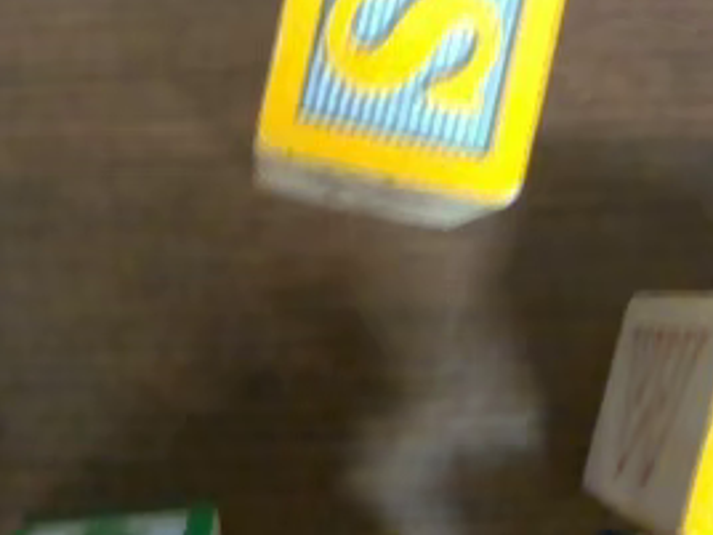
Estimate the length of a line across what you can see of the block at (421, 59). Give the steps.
True size: about 3.0 cm
Endpoints: (280, 29), (545, 87)
Size in pixels = sqrt((545 - 280)^2 + (87 - 29)^2) = 271 px
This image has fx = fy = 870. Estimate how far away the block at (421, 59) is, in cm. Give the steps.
Depth = focal length * true size / size in pixels = 870 * 3.0 / 271 = 9.6 cm
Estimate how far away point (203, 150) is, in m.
0.127
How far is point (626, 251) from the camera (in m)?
0.128
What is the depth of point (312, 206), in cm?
12.7
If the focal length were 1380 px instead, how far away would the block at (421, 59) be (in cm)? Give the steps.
Depth = focal length * true size / size in pixels = 1380 * 3.0 / 271 = 15.3 cm
